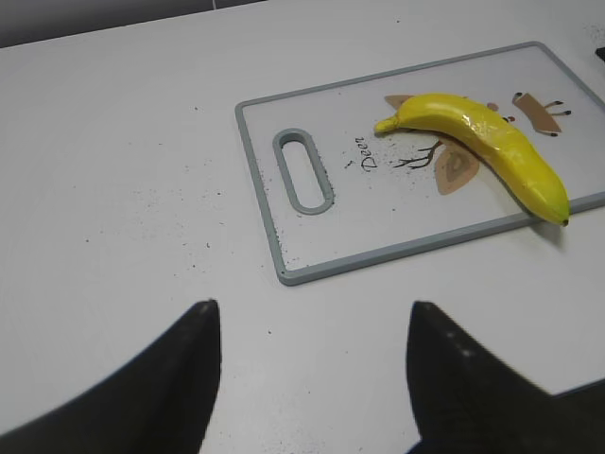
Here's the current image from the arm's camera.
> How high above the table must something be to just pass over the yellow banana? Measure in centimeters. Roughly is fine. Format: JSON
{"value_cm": 4}
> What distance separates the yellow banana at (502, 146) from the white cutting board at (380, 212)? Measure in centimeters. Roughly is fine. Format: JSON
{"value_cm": 12}
